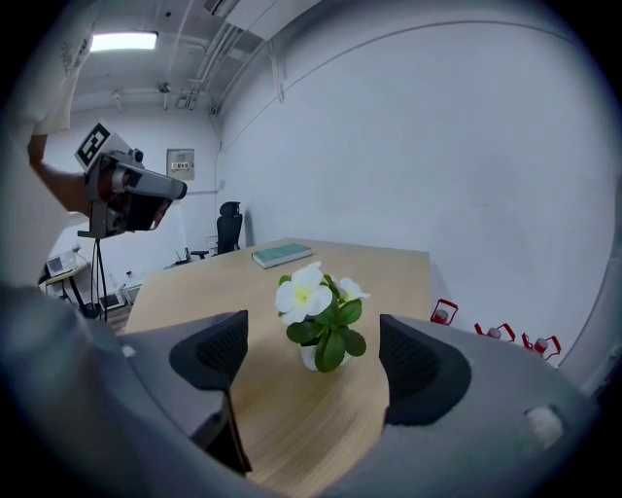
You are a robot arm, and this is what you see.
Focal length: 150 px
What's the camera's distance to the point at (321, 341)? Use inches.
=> About 5.2 in
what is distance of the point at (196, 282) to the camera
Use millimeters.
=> About 450 mm
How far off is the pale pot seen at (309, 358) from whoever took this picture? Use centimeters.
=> About 16.4 cm
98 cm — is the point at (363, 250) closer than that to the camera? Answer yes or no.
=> Yes
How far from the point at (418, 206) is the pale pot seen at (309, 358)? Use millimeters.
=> About 734 mm
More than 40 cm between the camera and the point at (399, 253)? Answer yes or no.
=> Yes
